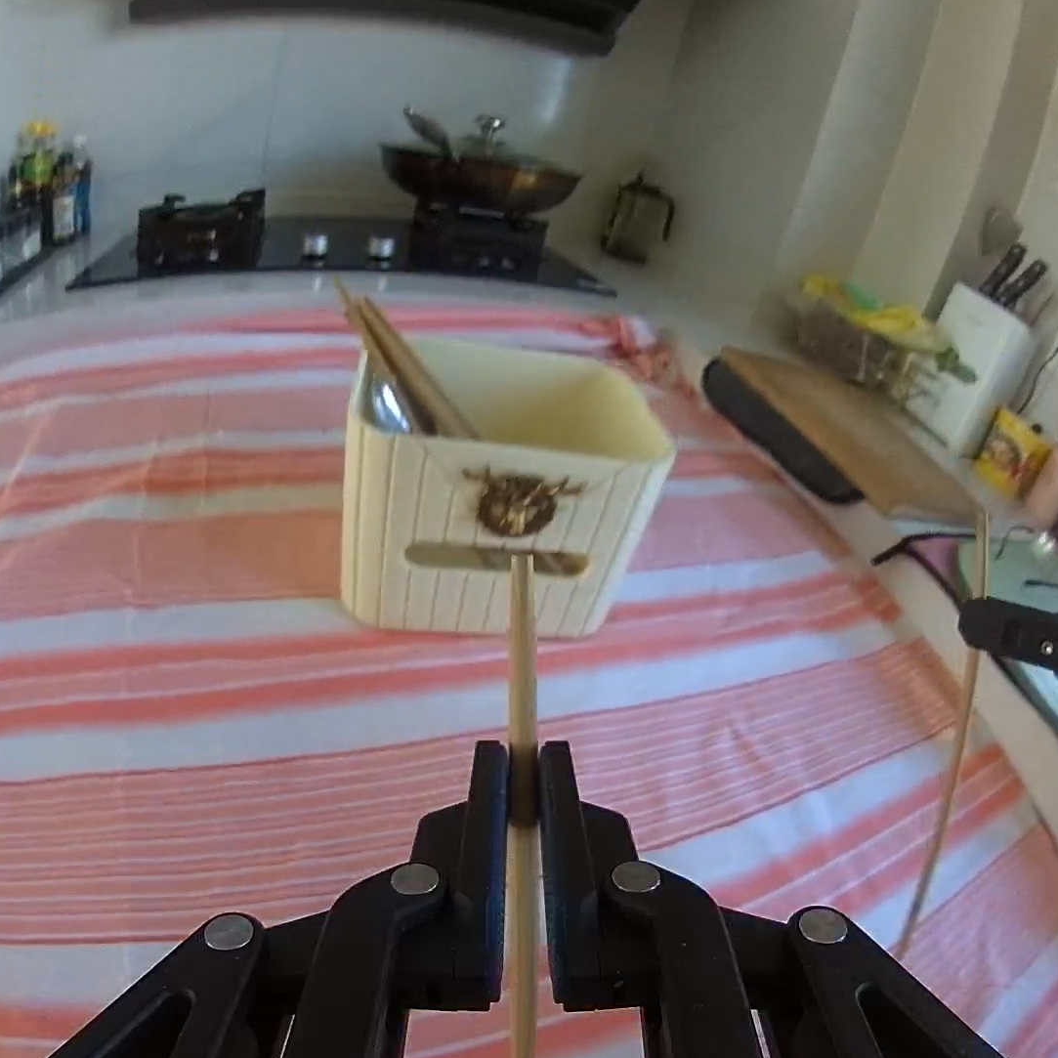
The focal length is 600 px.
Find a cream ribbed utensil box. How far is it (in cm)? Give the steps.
Pixel: (568, 468)
Endpoints: (344, 478), (657, 498)
Apparent size = √((657 − 344)² + (498 − 478)²) = 314 px
Physical size ≈ 15.1 cm
Depth = focal length × physical size / apparent size = 600 × 15.1 / 314 = 28.9 cm
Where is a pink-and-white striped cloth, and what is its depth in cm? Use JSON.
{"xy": [95, 710], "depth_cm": 24.6}
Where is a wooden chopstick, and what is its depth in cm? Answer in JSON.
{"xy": [524, 622], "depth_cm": 15.1}
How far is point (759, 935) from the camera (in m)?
0.064
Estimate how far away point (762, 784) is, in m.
0.308
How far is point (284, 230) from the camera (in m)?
0.773
